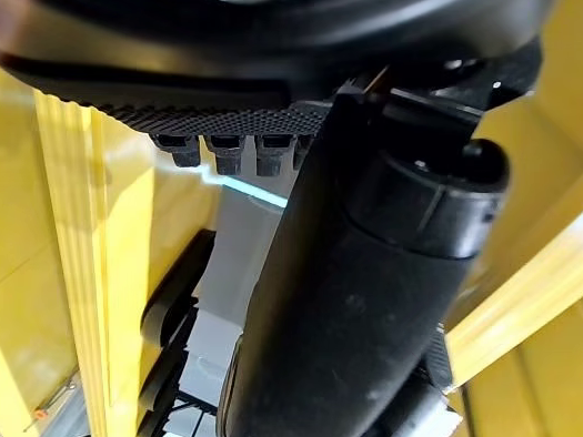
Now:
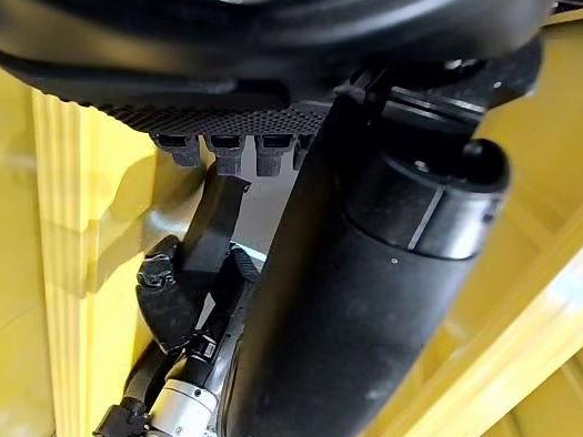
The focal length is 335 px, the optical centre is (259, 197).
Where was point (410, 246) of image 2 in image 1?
on the gripper
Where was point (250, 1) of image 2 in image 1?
on the gripper
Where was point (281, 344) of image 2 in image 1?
on the gripper
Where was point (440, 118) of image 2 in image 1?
on the gripper
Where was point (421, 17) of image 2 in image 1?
on the gripper
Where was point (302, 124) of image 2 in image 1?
on the gripper
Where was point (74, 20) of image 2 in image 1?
on the gripper
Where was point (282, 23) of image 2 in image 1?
on the gripper
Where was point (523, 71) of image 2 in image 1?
on the gripper
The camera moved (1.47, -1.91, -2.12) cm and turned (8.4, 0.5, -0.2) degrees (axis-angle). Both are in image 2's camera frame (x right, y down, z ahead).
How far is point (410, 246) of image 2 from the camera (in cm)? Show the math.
Match in image 1: it moves with the camera, so can't triangulate
Depth ≈ 5.5 cm
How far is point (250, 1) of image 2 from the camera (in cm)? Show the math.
Match in image 1: it moves with the camera, so can't triangulate
Depth ≈ 4.4 cm
